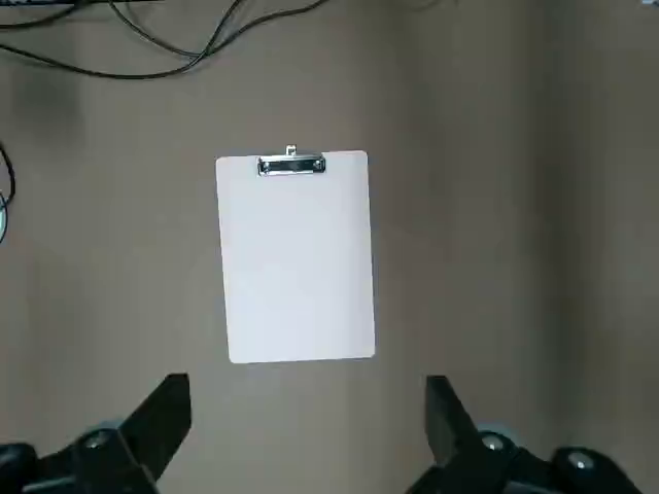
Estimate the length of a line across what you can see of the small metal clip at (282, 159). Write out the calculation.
Physical size ≈ 9.6 cm
Endpoints: (258, 161), (324, 158)
Apparent size = sqrt((324 - 258)^2 + (161 - 158)^2) = 66 px
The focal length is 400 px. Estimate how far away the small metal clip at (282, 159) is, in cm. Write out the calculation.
Distance = focal length * physical size / apparent size = 400 * 9.6 / 66 = 58.2 cm
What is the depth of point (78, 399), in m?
0.605
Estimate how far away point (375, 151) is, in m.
0.587
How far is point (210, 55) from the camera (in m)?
0.577
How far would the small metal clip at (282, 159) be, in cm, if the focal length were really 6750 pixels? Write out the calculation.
Distance = focal length * physical size / apparent size = 6750 * 9.6 / 66 = 981.8 cm
